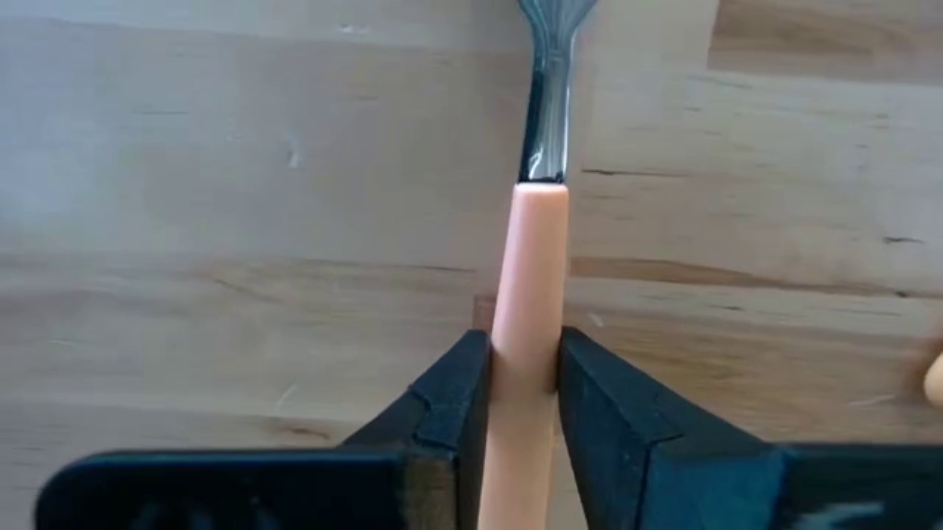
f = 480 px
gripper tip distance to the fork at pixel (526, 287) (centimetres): 2.0
